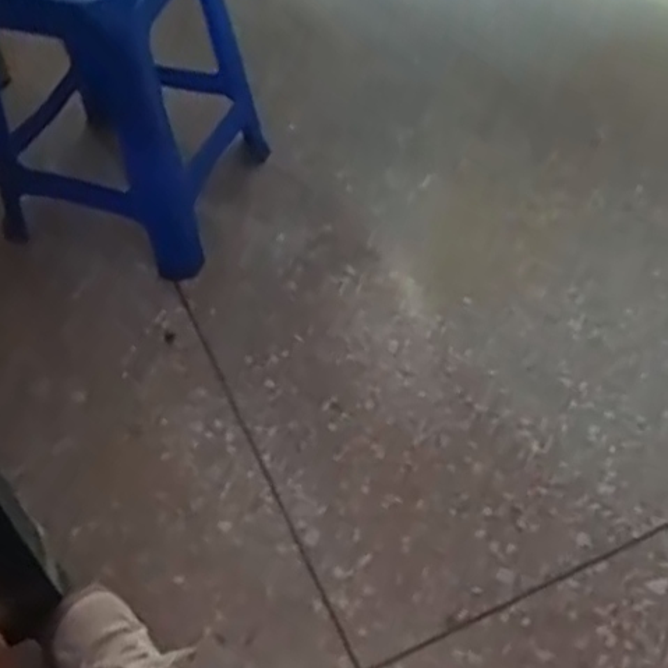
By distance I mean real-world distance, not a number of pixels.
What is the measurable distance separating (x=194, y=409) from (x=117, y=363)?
5.32 inches

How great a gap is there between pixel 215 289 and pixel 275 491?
395 mm

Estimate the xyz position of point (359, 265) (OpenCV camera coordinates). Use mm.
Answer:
(40, -110, 1442)

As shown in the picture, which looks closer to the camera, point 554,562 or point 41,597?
point 41,597

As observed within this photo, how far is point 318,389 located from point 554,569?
1.349ft

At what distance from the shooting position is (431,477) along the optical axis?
1.159m

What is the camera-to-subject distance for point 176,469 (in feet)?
4.002

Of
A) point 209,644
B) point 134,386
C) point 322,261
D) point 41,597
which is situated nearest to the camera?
point 41,597

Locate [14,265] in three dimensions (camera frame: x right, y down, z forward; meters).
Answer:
(-0.543, -0.116, 1.509)

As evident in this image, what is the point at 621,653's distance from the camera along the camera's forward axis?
3.314ft

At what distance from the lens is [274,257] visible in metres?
1.443

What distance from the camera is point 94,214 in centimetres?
143.4

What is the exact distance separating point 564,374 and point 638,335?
0.491 ft

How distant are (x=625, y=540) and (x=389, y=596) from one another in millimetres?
288

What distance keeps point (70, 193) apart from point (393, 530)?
751 mm

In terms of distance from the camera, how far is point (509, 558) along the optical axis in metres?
1.105

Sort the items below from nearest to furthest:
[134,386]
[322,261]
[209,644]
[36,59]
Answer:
[209,644]
[134,386]
[322,261]
[36,59]

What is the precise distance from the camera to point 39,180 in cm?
143.8

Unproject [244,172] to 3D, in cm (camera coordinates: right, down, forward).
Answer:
(-16.4, -29.8, 163.6)

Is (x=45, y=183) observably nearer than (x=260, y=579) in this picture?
No

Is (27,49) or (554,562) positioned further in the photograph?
(27,49)

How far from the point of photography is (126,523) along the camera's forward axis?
1.133 meters

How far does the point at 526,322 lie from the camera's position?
131.7 centimetres
